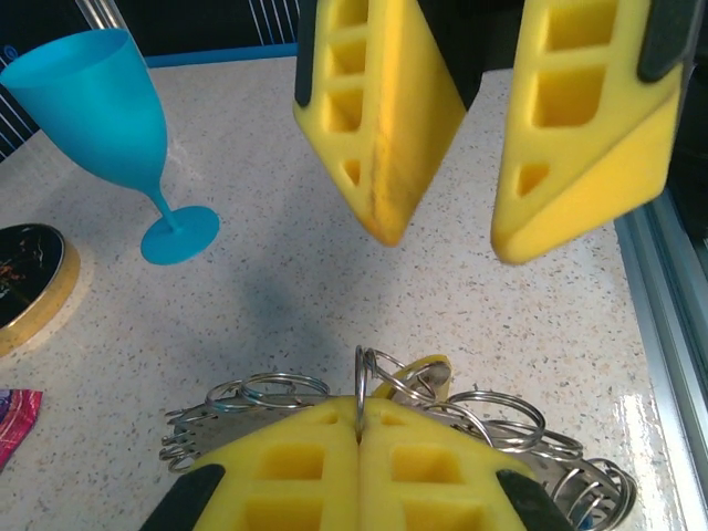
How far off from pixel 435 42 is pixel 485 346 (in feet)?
0.67

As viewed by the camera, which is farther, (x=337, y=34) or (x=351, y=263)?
(x=351, y=263)

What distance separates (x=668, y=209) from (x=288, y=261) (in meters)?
0.29

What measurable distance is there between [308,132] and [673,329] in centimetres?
27.2

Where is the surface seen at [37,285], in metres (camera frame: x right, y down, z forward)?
(-0.263, 0.018, 0.354)

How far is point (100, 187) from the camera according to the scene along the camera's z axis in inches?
18.77

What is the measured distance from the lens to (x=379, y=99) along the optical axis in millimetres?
92

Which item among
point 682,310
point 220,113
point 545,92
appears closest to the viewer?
point 545,92

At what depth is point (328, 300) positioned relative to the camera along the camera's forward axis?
320 millimetres

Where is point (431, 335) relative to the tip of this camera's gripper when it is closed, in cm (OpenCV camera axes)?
(5.0, 1.3, 19.2)

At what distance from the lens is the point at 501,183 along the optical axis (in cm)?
7.8

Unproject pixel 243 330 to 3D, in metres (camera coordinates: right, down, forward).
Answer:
(-0.080, 0.048, 0.315)

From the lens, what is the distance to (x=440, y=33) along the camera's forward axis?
0.11 metres

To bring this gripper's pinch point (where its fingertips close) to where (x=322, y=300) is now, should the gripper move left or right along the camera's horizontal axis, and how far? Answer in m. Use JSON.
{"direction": "left", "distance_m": 0.025}

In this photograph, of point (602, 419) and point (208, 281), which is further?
point (208, 281)

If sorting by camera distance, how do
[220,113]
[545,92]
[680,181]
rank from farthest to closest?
[220,113] → [680,181] → [545,92]

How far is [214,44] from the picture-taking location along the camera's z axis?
0.71 metres

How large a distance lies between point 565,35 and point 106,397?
0.33 meters

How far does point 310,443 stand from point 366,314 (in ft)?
0.77

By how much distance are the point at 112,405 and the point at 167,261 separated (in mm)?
130

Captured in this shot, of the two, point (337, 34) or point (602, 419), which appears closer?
point (337, 34)

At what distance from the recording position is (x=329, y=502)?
2.23 inches

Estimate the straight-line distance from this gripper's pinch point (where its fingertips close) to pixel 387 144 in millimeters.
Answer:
62

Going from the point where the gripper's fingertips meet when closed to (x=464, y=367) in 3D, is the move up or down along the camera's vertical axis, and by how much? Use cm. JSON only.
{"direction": "down", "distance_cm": 3.0}

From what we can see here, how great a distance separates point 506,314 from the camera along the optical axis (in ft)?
0.94

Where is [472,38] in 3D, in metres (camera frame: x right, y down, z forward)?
(0.036, -0.069, 0.131)

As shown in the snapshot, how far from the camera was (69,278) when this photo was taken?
37.0cm
